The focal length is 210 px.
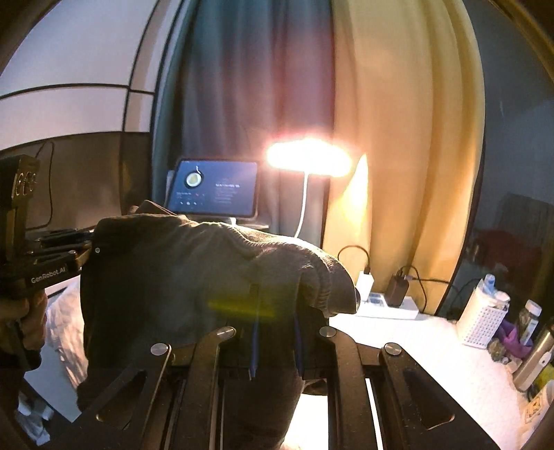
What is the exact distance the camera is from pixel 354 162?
385 mm

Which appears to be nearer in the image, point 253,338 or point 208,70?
point 253,338

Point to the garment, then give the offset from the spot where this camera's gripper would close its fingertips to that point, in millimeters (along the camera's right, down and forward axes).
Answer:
[194,277], offset (-61, -7, 20)

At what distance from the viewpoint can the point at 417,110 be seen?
0.307 meters

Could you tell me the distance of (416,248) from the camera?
43.3 centimetres

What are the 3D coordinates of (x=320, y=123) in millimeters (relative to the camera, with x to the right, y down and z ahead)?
(95, -241, 397)

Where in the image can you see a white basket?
(481,318)

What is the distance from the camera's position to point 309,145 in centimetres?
38.7

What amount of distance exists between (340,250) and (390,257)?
12.6 centimetres

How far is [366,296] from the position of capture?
45.9cm

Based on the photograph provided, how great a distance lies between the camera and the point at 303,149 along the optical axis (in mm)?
391

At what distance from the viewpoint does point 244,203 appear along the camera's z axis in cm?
52.3

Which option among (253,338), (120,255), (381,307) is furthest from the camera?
(381,307)

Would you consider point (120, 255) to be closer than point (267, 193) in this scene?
Yes

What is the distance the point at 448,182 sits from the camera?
322 mm

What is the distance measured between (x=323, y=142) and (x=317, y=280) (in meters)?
0.386

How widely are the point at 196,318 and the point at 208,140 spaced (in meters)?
0.595

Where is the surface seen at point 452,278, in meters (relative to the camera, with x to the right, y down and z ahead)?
(0.423, 0.098, 0.370)

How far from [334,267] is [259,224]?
15.95 inches
